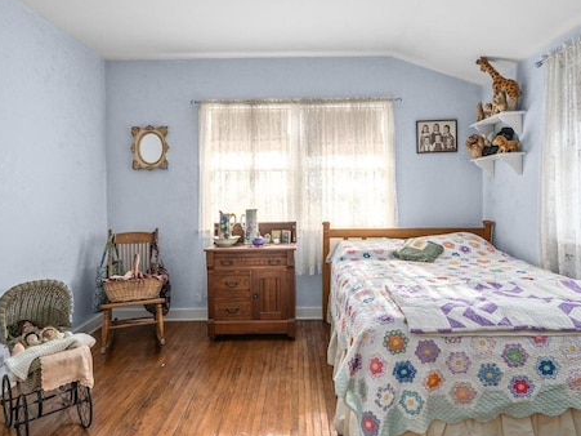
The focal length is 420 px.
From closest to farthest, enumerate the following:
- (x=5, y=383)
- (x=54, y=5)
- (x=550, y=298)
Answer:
(x=550, y=298), (x=5, y=383), (x=54, y=5)

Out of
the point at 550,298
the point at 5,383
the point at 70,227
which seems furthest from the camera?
the point at 70,227

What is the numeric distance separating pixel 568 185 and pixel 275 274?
2.31 m

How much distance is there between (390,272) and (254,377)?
47.1 inches

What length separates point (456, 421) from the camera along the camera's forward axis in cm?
177

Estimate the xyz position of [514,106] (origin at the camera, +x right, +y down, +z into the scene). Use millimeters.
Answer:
(1855, -924, 3371)

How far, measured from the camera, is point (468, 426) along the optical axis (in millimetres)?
1795

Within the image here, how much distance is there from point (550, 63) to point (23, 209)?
389 cm

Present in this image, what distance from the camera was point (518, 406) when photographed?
5.77 feet

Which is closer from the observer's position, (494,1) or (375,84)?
(494,1)

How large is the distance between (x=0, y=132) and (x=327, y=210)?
2.68 m

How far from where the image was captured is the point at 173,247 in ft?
14.0

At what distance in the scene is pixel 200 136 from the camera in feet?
13.6

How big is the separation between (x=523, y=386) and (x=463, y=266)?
1456 millimetres

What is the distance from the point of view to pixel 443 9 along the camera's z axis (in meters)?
2.96

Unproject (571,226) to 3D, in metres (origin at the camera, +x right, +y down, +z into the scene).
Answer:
(1.87, 0.05, 2.74)

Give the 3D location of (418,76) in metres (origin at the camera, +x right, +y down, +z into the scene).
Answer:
(1.28, -1.41, 4.09)

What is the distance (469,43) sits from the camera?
3367 mm

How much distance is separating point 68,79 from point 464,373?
371 centimetres

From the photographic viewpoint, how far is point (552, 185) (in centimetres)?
288

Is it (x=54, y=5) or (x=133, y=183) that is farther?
(x=133, y=183)

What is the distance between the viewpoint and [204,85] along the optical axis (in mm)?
4191

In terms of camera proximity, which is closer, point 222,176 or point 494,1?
point 494,1
